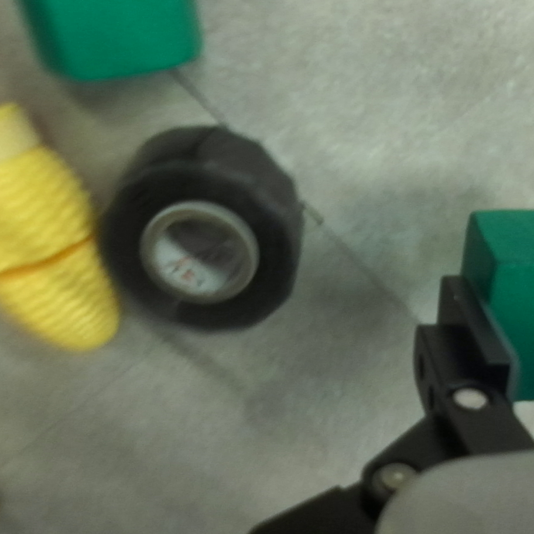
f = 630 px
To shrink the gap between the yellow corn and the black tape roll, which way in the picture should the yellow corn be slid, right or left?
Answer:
Right
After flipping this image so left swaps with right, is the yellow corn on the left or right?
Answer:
Right
